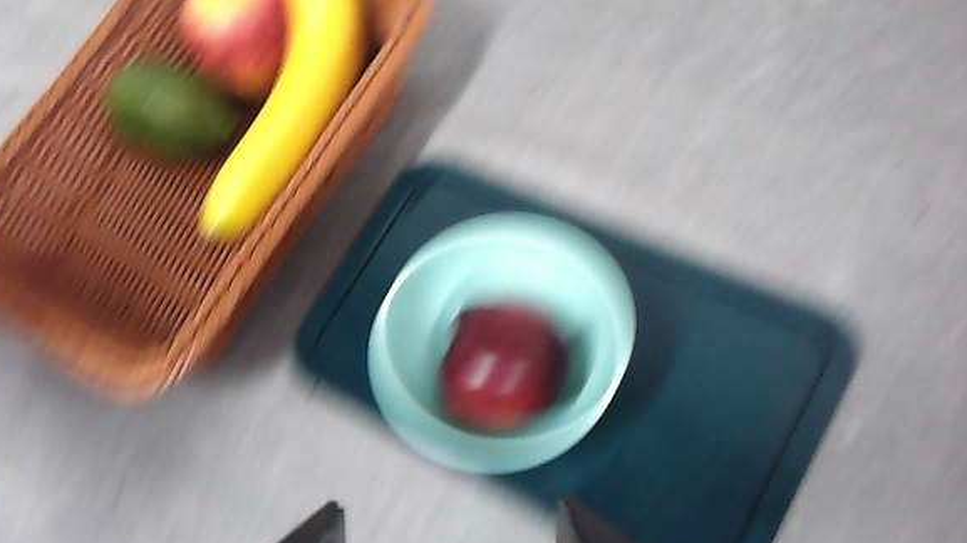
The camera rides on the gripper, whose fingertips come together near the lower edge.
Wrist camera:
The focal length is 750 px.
Is the gap between the fingertips and the wicker basket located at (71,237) smaller than 78cm?
Options: Yes | No
Answer: Yes
Give me the range from the camera to the teal bowl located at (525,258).
Options: 37.9cm | 107.5cm | 63.9cm | 180.9cm
Answer: 37.9cm
The teal bowl is to the right of the end effector, true?
Options: No | Yes
Answer: Yes
